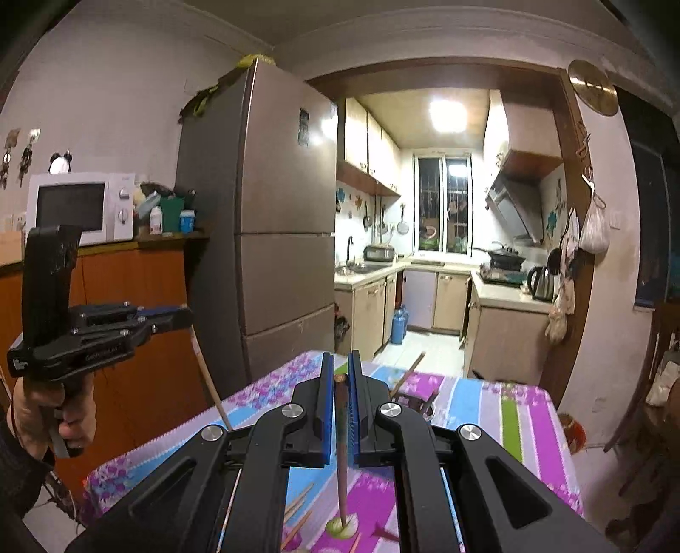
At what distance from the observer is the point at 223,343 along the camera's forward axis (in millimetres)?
944

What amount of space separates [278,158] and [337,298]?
106.8cm

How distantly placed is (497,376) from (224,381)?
1.516 meters

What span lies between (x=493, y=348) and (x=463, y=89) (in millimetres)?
1901

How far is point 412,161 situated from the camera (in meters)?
3.069

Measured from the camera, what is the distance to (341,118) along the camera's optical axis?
5.544 feet

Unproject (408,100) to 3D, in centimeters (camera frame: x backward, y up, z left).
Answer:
(-177.1, 163.4, -60.2)

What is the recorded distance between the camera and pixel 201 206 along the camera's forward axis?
35.93 inches

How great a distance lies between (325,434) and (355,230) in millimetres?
2956

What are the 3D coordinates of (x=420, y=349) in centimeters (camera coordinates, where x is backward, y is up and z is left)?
(-250.2, -60.1, -82.1)

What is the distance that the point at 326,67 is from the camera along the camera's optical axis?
3.890ft

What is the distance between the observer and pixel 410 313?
2998mm

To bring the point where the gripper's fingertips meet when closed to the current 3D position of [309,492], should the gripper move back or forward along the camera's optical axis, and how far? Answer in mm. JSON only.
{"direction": "forward", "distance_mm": 183}

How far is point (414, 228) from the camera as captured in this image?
3.288 m

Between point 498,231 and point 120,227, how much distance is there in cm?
344.5

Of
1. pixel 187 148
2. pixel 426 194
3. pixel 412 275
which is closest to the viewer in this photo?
pixel 187 148

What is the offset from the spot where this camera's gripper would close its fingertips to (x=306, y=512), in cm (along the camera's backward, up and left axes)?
(-14.2, -28.2, 4.7)

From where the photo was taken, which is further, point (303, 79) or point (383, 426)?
point (303, 79)

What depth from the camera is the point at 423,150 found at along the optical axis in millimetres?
3002

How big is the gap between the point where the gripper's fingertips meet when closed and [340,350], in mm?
1702

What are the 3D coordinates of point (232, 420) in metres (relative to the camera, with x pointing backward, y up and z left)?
(-0.474, -0.278, 0.225)

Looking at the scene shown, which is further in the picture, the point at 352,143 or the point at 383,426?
the point at 352,143

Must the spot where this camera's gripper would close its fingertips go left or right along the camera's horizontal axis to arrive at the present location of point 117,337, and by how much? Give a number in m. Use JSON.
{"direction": "left", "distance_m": 0.149}

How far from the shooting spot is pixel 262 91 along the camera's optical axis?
0.710 meters

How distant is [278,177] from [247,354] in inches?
25.28

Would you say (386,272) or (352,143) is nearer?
(352,143)

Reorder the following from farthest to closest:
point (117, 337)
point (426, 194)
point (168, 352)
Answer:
point (426, 194) → point (168, 352) → point (117, 337)
